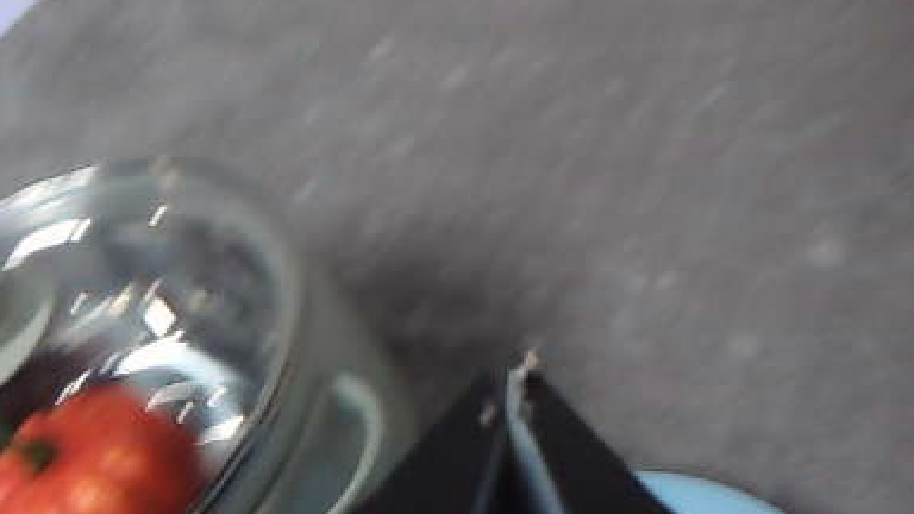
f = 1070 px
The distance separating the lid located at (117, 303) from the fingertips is 418 millimeters.
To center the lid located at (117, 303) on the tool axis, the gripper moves 184 millimeters left and 161 millimeters down.
